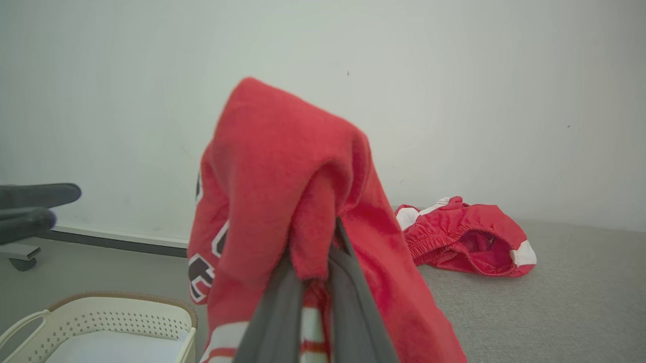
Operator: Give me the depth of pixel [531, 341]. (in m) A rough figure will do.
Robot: 0.24 metres
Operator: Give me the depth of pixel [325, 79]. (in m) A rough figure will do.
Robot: 0.55 metres
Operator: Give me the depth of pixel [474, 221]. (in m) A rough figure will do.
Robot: 0.33 metres
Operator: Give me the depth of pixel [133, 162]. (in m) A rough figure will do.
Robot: 0.66 metres
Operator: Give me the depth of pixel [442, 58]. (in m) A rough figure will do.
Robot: 0.52 metres
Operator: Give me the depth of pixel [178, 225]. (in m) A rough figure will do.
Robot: 0.75 metres
